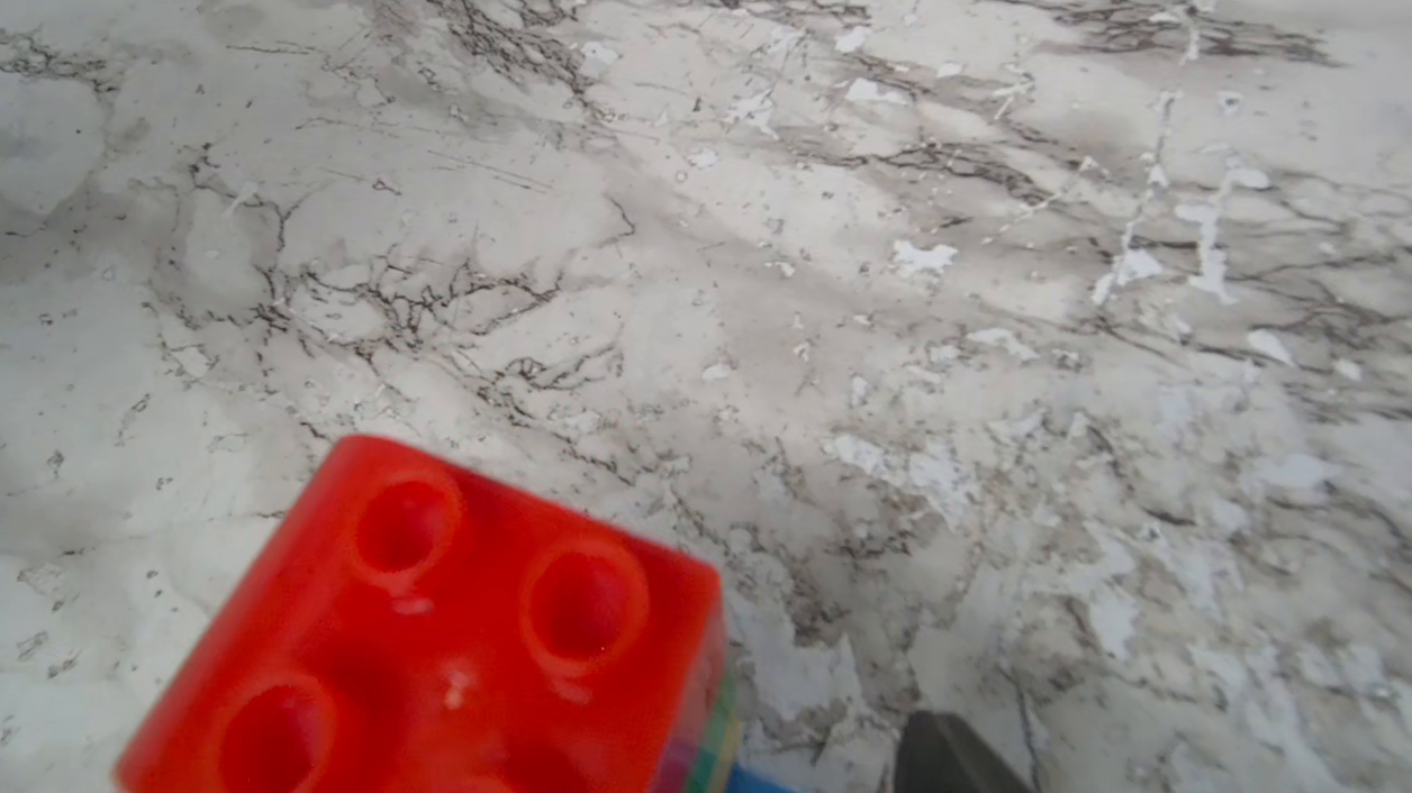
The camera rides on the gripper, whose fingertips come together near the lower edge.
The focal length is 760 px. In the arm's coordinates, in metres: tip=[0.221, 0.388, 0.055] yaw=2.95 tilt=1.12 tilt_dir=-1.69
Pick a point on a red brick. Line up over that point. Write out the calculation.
Red brick: at (430, 717)
Where the gripper would land: (630, 768)
Gap right in the image ≈ -0.011 m
Gap up in the image ≈ -0.002 m
Image right, in the arm's axes = (cos(yaw), sin(yaw)) = (cos(2.95), sin(2.95)) = (-0.982, 0.190)
Image up, in the arm's axes = (-sin(yaw), cos(yaw)) = (-0.190, -0.982)
Move = gap right × image right + gap up × image up = -0.011 × (-0.982, 0.190) + (-0.002) × (-0.190, -0.982) = (0.011, 0.000) m
New position = tip + move = (0.221, 0.388) + (0.011, 0.000) = (0.232, 0.388) m
Distance to move = √(0.011² + 0.000²) = 0.011 m
Lined up already (within 0.02 m)? 0.011 < 0.02, so yes
